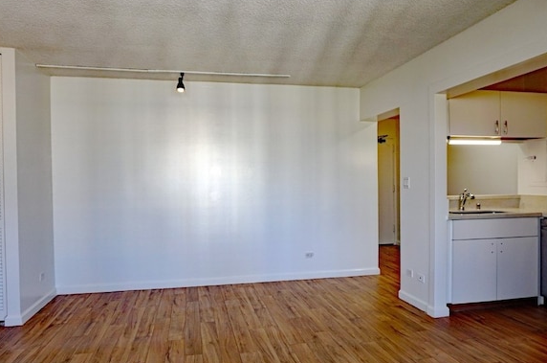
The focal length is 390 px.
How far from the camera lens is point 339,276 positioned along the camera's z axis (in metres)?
5.16

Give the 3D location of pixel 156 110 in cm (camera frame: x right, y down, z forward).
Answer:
(-140, -84, 475)

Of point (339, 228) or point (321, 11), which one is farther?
point (339, 228)

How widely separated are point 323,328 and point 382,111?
2593 mm

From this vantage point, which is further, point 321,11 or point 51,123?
point 51,123

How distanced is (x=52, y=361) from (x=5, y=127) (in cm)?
208

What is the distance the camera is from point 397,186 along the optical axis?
767cm

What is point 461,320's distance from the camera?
349cm

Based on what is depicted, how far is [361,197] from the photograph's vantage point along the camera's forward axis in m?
5.27

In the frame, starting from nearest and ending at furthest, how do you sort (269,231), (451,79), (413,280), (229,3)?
(229,3) < (451,79) < (413,280) < (269,231)

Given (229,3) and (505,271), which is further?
(505,271)

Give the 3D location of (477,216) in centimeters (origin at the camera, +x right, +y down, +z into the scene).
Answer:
(195, 34, 368)

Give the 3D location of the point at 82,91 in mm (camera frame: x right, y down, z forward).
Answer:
(-2193, -1032, 4612)

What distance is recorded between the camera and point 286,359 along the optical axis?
276 centimetres

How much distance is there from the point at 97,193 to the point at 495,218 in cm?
431

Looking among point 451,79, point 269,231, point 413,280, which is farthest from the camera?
point 269,231

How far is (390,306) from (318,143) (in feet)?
7.31

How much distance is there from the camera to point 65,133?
457 cm

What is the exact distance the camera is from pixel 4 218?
3599 mm

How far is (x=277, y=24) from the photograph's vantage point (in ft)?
10.1

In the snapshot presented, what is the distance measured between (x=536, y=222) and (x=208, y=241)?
11.7ft

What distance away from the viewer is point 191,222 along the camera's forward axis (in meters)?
4.83

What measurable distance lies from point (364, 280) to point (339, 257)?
17.3 inches
